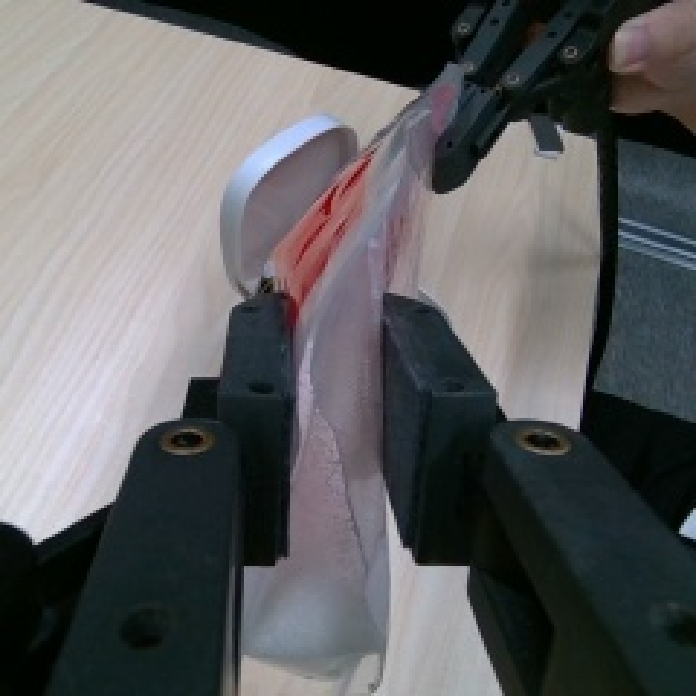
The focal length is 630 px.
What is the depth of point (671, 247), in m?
1.285
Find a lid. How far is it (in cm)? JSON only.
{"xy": [294, 189], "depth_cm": 27.8}
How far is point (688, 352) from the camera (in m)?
1.153
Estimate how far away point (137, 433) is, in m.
0.372
